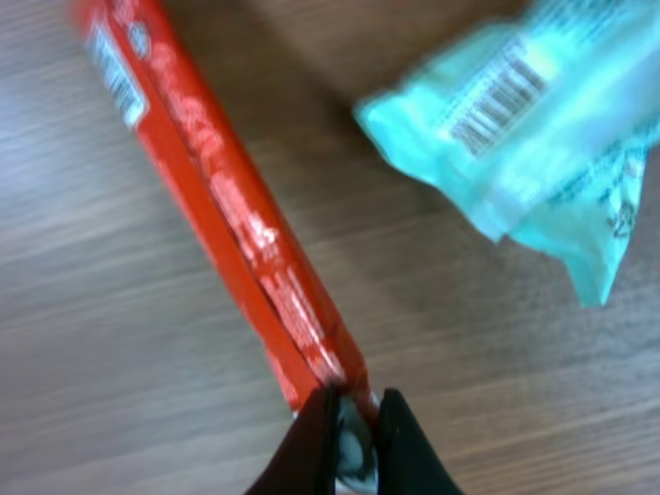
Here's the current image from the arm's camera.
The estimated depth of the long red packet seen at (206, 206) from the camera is 10.3 centimetres.
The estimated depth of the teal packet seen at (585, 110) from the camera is 9.6 centimetres.
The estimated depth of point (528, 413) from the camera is 16.3 centimetres.
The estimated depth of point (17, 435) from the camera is 17.3 centimetres.
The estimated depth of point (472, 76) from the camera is 10.3 centimetres.
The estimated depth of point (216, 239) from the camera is 10.5 centimetres.
